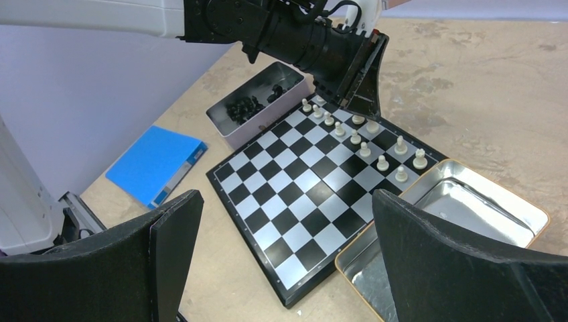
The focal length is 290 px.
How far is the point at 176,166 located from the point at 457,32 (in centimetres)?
59.2

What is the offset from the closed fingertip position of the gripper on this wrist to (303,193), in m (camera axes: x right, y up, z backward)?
(0.022, -0.025, -0.277)

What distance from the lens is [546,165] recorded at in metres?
0.35

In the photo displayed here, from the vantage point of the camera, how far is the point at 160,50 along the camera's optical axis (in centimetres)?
71.3

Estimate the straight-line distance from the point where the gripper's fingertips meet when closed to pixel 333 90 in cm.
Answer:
23.6

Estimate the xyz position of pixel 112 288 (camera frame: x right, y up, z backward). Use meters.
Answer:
(-0.046, -0.032, -0.074)

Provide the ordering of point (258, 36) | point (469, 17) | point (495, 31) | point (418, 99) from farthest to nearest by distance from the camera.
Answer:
point (469, 17) > point (495, 31) > point (418, 99) > point (258, 36)

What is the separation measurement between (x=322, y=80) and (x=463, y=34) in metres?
0.35

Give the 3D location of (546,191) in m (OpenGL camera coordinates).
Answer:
(0.298, -0.030, -0.333)

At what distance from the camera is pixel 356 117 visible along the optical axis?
0.47 m

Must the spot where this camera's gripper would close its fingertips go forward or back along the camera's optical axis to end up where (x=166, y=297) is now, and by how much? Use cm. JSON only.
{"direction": "back", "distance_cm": 4.3}

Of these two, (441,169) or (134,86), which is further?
(134,86)

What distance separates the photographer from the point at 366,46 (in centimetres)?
32.9

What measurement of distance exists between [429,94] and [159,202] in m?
0.51

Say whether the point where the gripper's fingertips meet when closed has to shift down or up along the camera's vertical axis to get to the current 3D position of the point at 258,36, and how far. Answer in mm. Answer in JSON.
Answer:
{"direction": "up", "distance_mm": 142}

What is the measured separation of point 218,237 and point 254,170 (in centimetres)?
12.2

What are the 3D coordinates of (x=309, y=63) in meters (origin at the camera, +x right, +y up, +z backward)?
(0.023, 0.115, -0.328)

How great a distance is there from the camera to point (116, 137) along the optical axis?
0.70m

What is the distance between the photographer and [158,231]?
0.10 meters

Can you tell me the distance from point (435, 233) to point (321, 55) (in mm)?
276

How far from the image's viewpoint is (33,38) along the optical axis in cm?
53.5

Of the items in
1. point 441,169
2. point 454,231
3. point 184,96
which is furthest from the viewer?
point 184,96

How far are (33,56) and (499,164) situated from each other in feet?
2.62

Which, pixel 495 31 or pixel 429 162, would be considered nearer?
pixel 429 162

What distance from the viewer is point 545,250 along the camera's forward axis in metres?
0.30

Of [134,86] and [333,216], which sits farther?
[134,86]

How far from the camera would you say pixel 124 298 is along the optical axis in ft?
0.26
